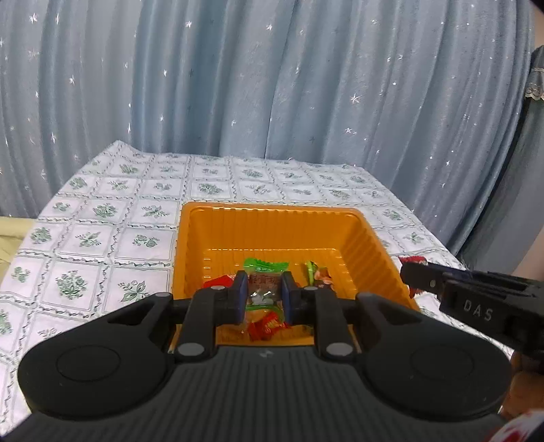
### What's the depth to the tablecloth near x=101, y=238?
33.5cm.

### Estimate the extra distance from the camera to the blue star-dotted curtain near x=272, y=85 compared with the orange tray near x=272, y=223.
24.4cm.

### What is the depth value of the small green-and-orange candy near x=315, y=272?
33.6cm.

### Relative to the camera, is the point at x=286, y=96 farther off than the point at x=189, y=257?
Yep.

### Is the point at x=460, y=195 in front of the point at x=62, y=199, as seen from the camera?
Nope.

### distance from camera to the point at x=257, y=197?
51.3cm.

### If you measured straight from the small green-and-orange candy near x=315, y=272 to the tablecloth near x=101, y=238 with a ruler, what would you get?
32.4cm.

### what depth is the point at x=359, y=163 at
79.8cm.

